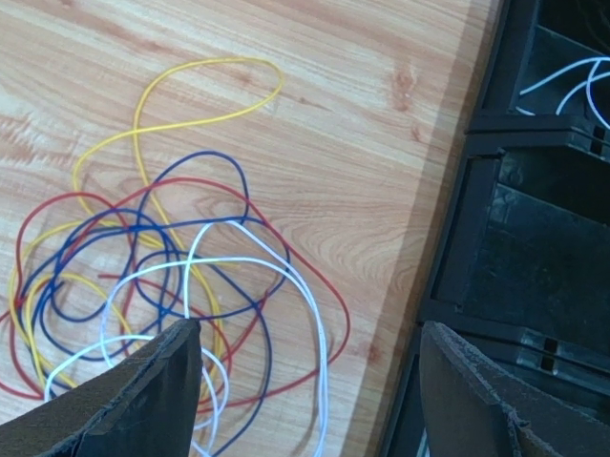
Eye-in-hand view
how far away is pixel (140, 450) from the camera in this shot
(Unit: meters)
That's 0.096 m.
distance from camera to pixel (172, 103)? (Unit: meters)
The depth is 0.365 m.
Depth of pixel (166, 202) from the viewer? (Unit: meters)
Around 0.355 m.
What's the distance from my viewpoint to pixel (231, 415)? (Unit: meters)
Depth: 0.344 m.
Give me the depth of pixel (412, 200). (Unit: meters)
Depth: 0.393 m.
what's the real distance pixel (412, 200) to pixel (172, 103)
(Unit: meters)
~0.158 m
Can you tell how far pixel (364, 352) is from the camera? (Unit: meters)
Pixel (364, 352) sits about 0.368 m away.
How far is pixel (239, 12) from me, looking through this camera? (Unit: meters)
Maybe 0.385 m.
